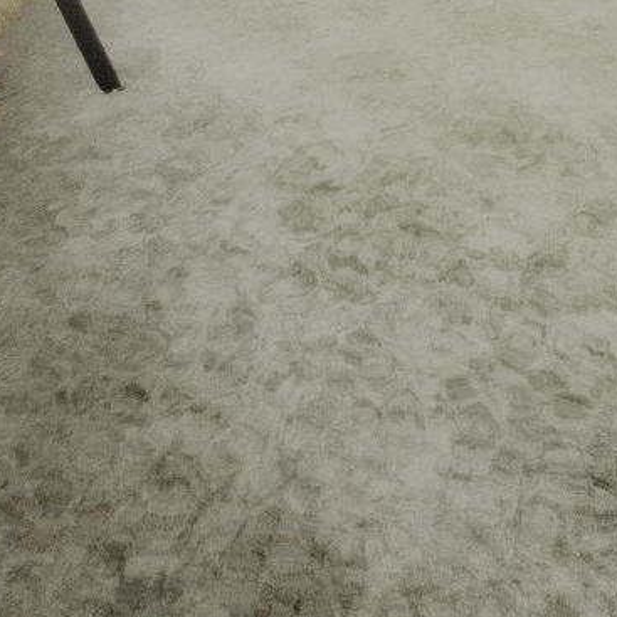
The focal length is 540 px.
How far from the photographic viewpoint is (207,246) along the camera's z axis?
14.7 ft

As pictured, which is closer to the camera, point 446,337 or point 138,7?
point 446,337

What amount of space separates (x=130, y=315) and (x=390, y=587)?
7.94 ft

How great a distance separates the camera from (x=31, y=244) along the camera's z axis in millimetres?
4522

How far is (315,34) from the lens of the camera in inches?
305

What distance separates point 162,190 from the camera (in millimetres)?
5041

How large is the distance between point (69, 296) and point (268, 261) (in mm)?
1574

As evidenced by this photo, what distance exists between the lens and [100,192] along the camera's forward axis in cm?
504

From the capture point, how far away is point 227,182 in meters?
5.13

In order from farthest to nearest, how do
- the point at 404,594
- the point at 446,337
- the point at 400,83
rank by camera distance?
the point at 400,83
the point at 446,337
the point at 404,594

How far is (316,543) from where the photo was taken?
116 inches

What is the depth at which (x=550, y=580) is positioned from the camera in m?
2.85

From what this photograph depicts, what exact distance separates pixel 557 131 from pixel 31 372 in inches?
215

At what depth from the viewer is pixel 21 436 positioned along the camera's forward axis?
10.9 feet

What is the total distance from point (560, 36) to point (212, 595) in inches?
319

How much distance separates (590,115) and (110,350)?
553cm

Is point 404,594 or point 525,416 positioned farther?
point 525,416

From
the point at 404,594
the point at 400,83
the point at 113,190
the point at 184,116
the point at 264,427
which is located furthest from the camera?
the point at 400,83

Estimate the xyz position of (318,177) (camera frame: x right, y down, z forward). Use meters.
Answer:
(0.09, -1.30, 5.16)

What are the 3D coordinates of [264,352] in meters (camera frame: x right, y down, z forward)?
(-0.31, 0.27, 3.75)

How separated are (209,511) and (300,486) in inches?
19.8

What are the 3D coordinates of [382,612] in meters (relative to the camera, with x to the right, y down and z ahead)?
(0.33, 1.37, 2.75)
